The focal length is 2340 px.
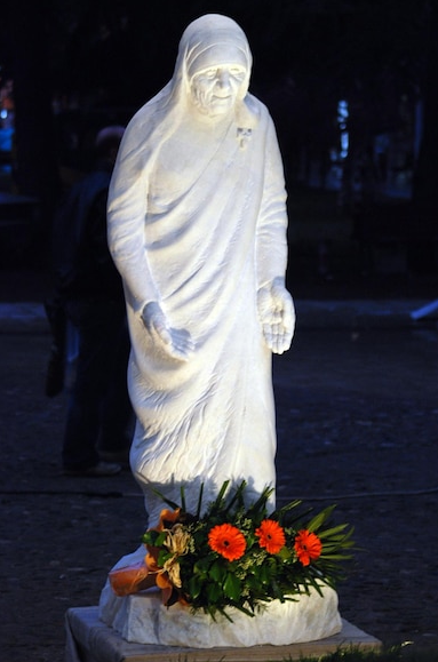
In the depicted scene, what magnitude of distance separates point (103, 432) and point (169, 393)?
7933 mm

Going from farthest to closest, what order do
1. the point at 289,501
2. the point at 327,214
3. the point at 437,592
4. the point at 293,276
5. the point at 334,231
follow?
the point at 327,214
the point at 334,231
the point at 293,276
the point at 289,501
the point at 437,592

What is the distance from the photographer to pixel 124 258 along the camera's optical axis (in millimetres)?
8072

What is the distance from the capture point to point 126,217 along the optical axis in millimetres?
8089

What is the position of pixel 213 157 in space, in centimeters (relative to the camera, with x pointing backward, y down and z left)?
(-811, -60, 2)

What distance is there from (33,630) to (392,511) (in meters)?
4.21

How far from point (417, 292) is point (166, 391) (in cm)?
2601

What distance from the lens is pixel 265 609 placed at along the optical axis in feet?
25.3

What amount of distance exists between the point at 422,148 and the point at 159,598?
31477 mm

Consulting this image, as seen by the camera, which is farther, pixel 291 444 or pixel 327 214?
pixel 327 214

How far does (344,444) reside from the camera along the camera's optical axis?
1717 cm

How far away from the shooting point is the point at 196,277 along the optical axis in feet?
26.4

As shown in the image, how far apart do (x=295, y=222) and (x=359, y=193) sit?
204 centimetres

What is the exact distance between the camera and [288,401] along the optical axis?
65.6ft

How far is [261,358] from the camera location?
8.13 metres

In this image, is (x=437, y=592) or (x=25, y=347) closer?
(x=437, y=592)

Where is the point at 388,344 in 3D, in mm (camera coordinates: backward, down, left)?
(-26289, 154, -1904)

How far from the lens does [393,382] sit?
21.7m

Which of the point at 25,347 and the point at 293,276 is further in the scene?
the point at 293,276

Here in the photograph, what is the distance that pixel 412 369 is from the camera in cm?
2309

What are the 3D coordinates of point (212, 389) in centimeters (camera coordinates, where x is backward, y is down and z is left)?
(-798, 20, 2)

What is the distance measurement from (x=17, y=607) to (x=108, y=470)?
4768 mm

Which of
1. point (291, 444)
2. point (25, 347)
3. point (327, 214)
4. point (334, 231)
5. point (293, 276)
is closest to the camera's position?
point (291, 444)
